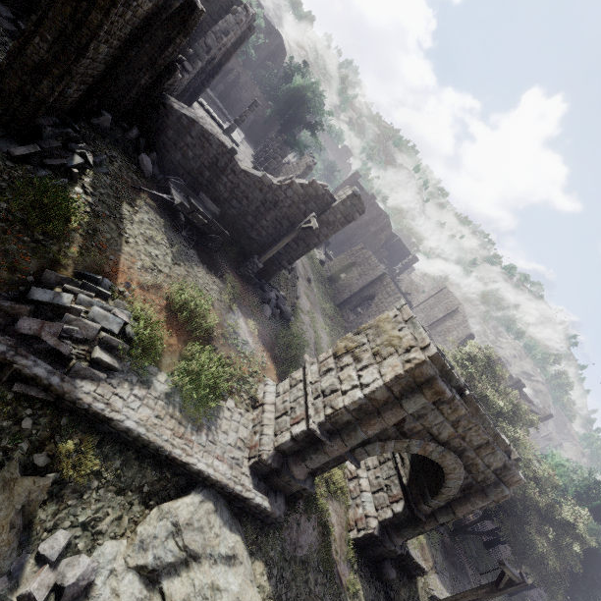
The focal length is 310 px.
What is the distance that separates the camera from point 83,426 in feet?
21.3

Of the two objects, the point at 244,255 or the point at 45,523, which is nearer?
the point at 45,523

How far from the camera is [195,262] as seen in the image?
41.2 ft

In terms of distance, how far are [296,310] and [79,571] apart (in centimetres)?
1551

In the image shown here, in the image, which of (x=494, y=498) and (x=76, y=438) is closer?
(x=76, y=438)

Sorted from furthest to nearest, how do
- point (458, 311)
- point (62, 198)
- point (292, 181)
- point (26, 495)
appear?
point (458, 311) > point (292, 181) > point (62, 198) > point (26, 495)

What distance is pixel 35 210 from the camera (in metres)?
7.29

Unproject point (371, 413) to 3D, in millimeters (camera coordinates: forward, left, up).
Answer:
(8413, -1916, -3033)

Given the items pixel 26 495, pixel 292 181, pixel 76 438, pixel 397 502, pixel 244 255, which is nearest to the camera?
pixel 26 495

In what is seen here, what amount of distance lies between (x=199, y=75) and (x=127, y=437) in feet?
67.7

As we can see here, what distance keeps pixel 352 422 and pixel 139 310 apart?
6.57 metres

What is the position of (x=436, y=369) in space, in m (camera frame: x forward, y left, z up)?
(7.80, -3.40, -1.72)

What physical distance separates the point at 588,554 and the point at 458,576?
14.9 m

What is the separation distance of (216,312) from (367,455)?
259 inches

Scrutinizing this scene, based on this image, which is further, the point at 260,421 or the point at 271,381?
the point at 271,381

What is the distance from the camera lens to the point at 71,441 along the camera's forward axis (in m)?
6.07

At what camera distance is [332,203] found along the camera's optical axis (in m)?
16.3

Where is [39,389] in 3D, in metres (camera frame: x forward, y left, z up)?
(6.08, 4.95, -1.69)

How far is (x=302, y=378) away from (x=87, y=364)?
5972 millimetres

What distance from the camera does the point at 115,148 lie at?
39.9 ft

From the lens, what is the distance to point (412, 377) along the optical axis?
7.88 meters

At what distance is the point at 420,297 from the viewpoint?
52.4 metres

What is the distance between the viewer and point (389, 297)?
92.0ft
